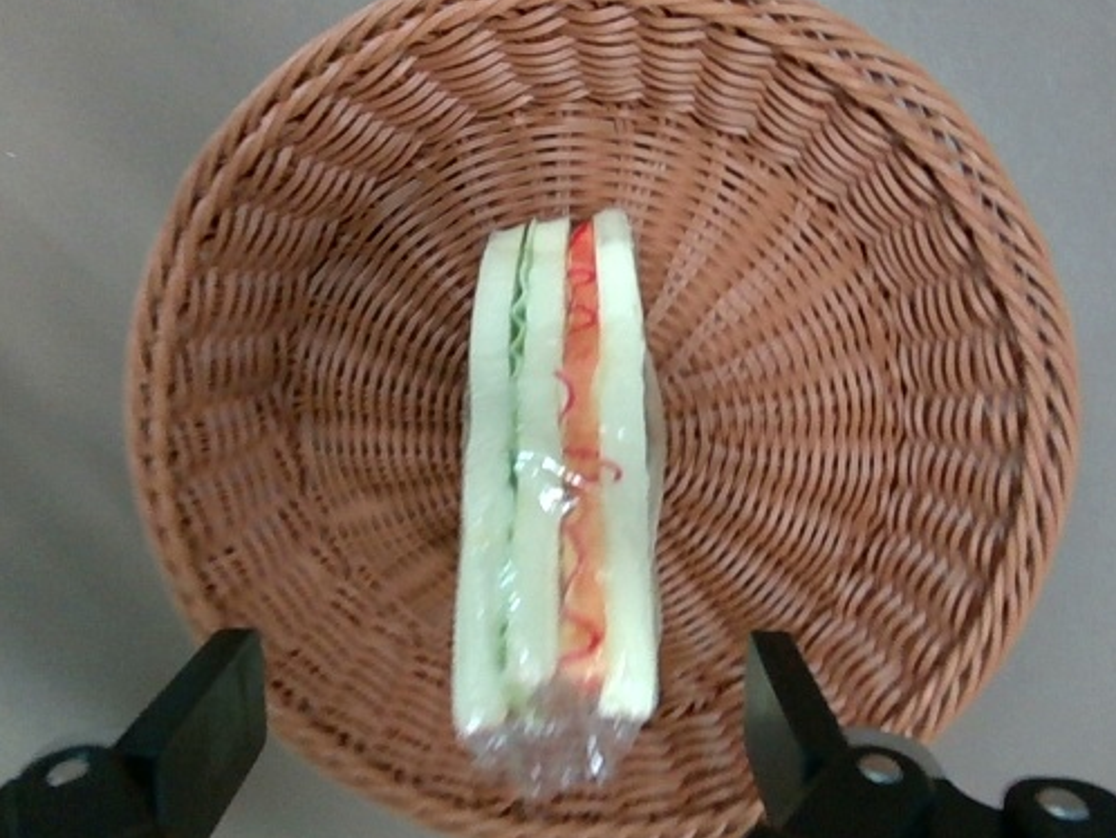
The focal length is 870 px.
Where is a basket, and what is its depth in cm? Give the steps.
Position in the image: (301, 269)
Opposite edges: (188, 619), (1006, 182)
Apparent size = √((1006 - 188)² + (619 - 182)²) = 927 px
Real size ≈ 29.0 cm
Distance from the camera = focal length × real size / apparent size = 870 × 29.0 / 927 = 27.2 cm
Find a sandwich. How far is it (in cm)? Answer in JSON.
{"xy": [559, 491], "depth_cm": 22.8}
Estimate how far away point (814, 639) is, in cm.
31.6
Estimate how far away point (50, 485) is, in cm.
34.4
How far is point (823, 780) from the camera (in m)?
0.103
